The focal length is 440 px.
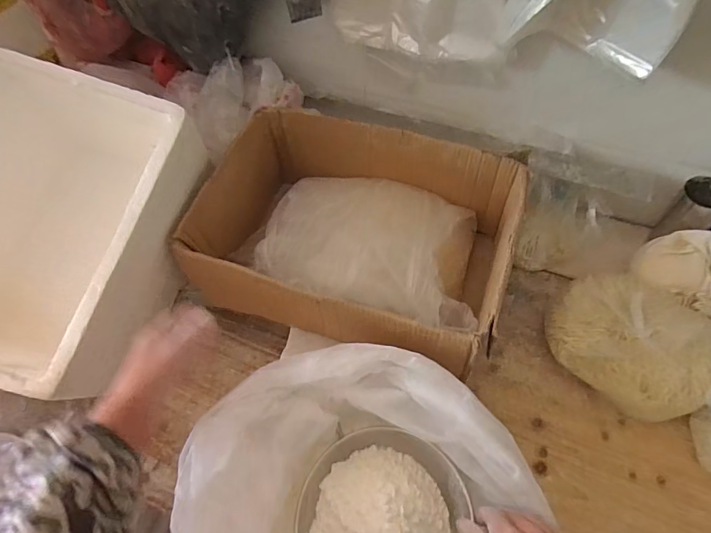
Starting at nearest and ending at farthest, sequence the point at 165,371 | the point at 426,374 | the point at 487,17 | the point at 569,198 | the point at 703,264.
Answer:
1. the point at 165,371
2. the point at 426,374
3. the point at 487,17
4. the point at 703,264
5. the point at 569,198

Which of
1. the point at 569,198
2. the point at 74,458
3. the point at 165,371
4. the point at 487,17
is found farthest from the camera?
the point at 569,198

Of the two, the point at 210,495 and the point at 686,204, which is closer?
the point at 210,495

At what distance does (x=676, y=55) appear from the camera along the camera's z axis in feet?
2.125

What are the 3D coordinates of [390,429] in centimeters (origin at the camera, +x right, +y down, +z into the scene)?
(4.9, 22.5, 60.6)

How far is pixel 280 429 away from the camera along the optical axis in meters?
0.557

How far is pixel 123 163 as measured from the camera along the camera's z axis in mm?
890

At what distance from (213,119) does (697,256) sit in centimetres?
89.0

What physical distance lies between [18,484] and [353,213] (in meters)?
0.537

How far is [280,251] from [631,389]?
23.87 inches

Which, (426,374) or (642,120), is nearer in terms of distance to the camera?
(426,374)

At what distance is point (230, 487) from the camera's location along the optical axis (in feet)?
1.641

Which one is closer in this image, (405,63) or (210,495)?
(210,495)

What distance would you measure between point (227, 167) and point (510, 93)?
514mm

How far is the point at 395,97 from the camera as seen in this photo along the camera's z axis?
877 mm

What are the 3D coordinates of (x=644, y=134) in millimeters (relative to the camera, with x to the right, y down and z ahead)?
(501, -228, 758)

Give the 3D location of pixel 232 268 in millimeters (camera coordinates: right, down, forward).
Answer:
(-192, 3, 690)

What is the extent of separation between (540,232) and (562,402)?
0.312 m

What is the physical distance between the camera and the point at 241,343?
0.820 meters

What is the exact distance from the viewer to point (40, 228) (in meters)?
0.797

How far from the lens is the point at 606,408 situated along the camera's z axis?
71.6 cm

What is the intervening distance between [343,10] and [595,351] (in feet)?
2.296

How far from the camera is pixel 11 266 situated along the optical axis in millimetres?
762
